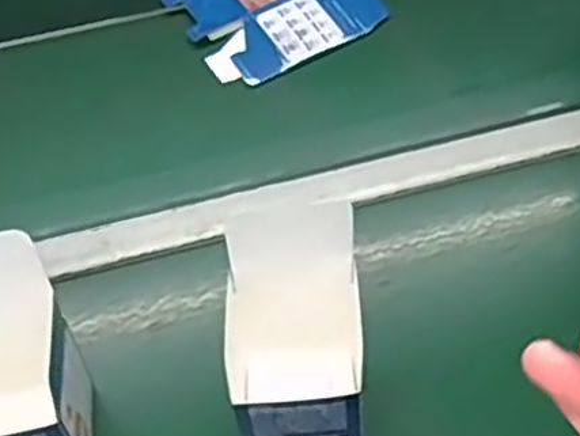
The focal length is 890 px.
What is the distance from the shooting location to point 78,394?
2.007 ft

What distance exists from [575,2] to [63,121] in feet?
1.756

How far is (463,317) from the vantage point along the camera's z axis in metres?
0.704

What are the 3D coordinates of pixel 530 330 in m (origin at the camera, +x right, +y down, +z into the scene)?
(0.189, 0.088, 0.708)

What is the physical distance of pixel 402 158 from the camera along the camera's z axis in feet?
2.579

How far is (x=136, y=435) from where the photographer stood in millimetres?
672

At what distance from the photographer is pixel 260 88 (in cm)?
82.4

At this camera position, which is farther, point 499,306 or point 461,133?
point 461,133

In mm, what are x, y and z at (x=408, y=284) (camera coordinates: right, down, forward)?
(93, 52, 703)

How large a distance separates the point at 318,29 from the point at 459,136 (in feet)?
0.578

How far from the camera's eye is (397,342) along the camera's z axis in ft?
2.221

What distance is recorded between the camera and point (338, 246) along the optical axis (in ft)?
1.893

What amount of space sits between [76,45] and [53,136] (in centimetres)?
9.9

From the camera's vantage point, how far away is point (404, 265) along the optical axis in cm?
71.2

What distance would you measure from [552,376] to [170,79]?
63.1 centimetres

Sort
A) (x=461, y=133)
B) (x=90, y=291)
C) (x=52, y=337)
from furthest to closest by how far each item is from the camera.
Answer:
1. (x=461, y=133)
2. (x=90, y=291)
3. (x=52, y=337)

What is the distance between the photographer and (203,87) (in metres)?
0.841

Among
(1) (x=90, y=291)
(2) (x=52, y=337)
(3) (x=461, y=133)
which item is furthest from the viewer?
(3) (x=461, y=133)

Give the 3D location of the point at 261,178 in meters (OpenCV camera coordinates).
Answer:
(-0.025, -0.034, 0.770)

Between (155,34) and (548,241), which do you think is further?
(155,34)

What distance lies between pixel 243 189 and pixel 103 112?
17.8cm

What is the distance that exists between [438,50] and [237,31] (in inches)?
7.78

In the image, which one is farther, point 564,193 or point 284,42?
point 284,42
